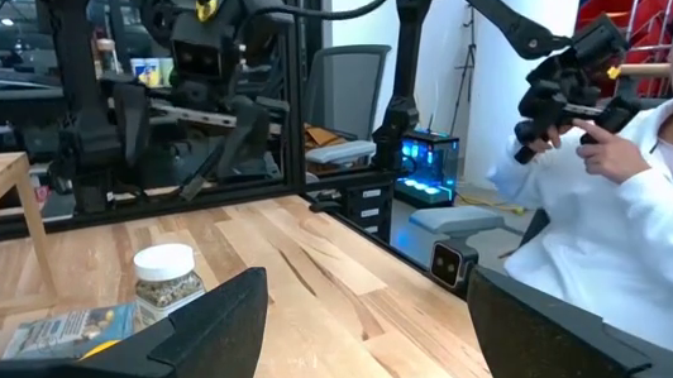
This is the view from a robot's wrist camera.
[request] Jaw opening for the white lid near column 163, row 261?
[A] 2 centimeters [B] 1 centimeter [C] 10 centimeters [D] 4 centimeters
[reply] D
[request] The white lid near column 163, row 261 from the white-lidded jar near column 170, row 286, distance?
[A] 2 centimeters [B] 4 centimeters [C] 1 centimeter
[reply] A
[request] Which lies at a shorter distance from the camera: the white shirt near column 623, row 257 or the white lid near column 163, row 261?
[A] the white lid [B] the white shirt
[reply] A
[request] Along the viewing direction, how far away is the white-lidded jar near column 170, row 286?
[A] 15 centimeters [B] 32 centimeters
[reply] B
